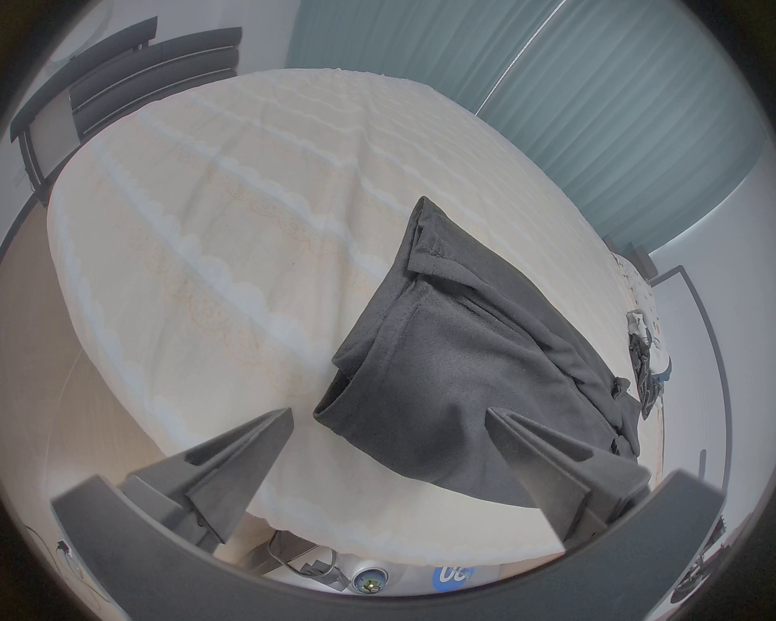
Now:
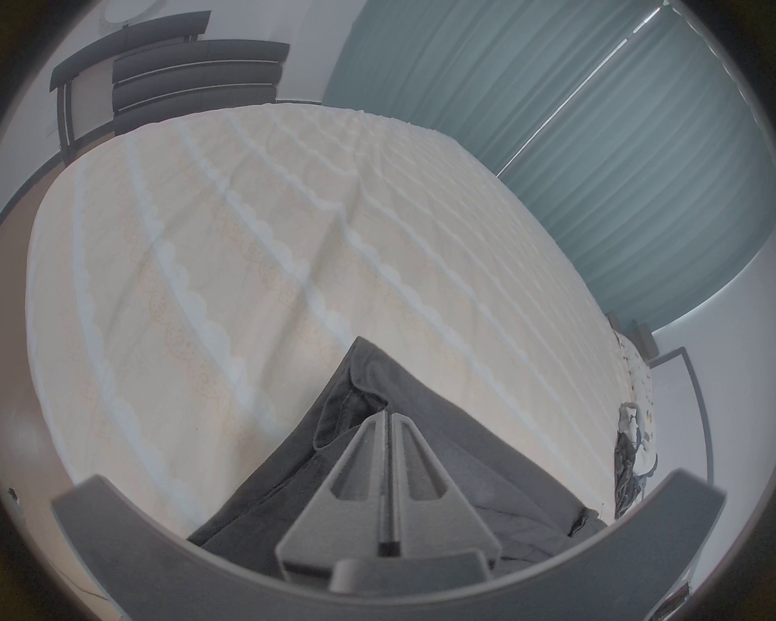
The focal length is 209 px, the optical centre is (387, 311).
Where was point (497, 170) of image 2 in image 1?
[474, 109]
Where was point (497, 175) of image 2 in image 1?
[476, 113]
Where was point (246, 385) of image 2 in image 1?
[331, 230]
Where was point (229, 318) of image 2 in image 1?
[304, 193]
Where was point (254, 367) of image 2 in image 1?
[334, 219]
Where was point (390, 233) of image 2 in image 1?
[401, 149]
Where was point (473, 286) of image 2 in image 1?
[476, 187]
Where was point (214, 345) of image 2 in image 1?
[297, 208]
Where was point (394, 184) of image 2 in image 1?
[391, 119]
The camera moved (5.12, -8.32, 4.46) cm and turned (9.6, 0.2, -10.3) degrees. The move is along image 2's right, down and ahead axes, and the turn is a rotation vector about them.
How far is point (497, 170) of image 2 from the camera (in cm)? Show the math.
Same point in image 1: (474, 109)
Lens distortion: too large to triangulate
Estimated depth ≈ 110.8 cm
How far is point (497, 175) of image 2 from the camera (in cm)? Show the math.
Same point in image 1: (476, 113)
Lens distortion: too large to triangulate
Estimated depth ≈ 112.5 cm
